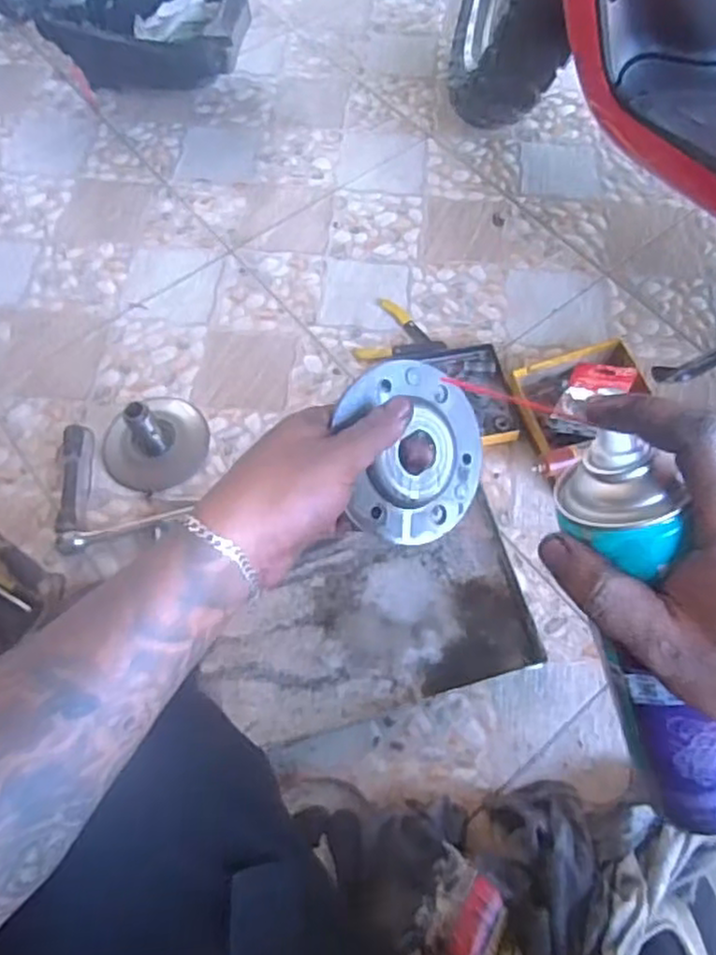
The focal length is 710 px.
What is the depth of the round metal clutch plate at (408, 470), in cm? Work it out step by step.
Endpoints: (405, 359), (407, 547)
Physical size ≈ 11.4 cm
Size in the image = √((407 - 405)² + (547 - 359)²) = 188 px
Depth = focal length · physical size / size in the image = 710 · 11.4 / 188 = 43.1 cm
